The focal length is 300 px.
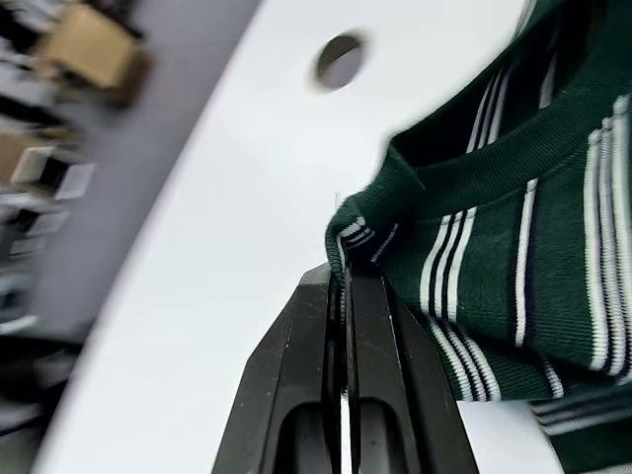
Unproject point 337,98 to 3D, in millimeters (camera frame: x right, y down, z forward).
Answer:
(11, -144, 280)

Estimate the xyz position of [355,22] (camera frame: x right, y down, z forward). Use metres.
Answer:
(0.030, -0.226, 0.293)

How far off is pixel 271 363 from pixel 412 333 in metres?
0.03

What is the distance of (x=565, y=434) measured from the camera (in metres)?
0.11

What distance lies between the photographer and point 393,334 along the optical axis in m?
0.06

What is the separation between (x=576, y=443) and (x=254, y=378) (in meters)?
0.13

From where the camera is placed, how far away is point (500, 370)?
0.295 ft

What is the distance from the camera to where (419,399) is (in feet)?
0.18

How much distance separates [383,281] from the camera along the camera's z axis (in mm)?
75

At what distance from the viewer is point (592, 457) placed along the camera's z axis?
10.9cm

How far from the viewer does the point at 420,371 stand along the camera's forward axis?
58 mm

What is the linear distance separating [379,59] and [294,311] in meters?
0.28

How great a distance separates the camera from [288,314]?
7.0 cm

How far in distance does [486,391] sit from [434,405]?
1.93 inches

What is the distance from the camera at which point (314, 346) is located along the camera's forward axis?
0.06 metres

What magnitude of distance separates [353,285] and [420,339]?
2.0cm

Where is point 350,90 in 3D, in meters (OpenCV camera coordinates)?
(0.023, -0.149, 0.275)
